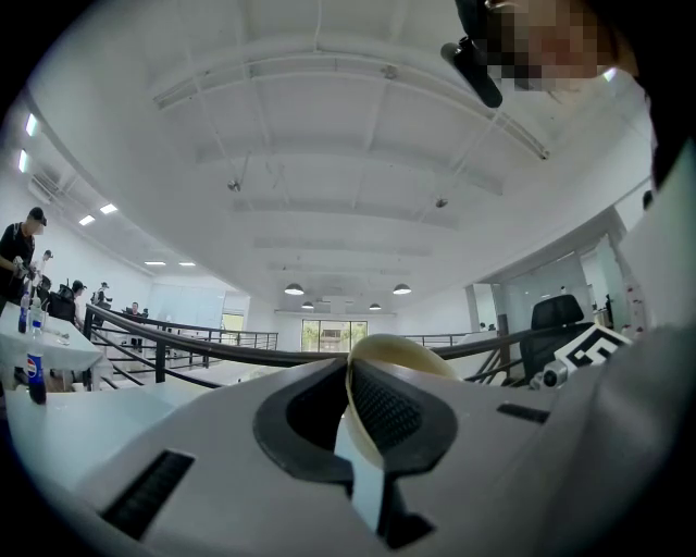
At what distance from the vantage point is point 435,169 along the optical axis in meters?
2.278

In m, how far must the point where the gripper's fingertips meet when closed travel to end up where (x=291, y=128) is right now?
2.899

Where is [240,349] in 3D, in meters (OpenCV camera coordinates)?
(-0.562, 0.392, 0.745)

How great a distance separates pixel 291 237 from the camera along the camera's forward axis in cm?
458.4

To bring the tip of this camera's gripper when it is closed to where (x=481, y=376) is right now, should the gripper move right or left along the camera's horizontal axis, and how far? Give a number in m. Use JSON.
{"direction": "right", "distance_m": 0.937}

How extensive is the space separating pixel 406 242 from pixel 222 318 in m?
6.536

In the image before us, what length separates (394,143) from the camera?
6.716ft

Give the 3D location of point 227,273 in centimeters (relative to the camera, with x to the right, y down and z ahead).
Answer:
(-299.7, -7.7, 362.9)

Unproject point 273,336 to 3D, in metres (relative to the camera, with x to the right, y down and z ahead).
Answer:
(-3.280, 2.725, 6.810)

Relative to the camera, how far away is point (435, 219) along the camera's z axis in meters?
3.765

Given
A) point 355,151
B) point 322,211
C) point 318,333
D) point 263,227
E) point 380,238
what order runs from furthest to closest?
point 318,333 > point 380,238 > point 263,227 > point 322,211 > point 355,151

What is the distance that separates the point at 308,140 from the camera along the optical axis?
204.8cm

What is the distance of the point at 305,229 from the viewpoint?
423.8 centimetres

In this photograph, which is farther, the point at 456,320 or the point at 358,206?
the point at 456,320

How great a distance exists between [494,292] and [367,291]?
491.5 cm

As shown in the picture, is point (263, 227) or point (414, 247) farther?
point (414, 247)

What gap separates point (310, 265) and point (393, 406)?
5874mm

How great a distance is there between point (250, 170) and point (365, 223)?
2.818 meters

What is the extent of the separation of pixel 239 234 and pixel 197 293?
309.0 cm

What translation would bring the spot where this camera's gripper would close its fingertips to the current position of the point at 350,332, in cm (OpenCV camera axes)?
(19.6, 239.3, 683.4)

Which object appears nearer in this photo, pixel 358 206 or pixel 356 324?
pixel 358 206

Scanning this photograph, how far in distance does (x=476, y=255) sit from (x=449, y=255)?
1.015 meters

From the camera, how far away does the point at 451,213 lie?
11.548 feet

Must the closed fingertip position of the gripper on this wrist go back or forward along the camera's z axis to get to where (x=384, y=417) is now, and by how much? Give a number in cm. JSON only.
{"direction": "back", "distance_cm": 3.7}

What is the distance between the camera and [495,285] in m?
4.083

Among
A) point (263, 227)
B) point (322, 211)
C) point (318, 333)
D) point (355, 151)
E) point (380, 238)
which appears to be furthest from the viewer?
point (318, 333)

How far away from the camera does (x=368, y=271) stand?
595.5 centimetres
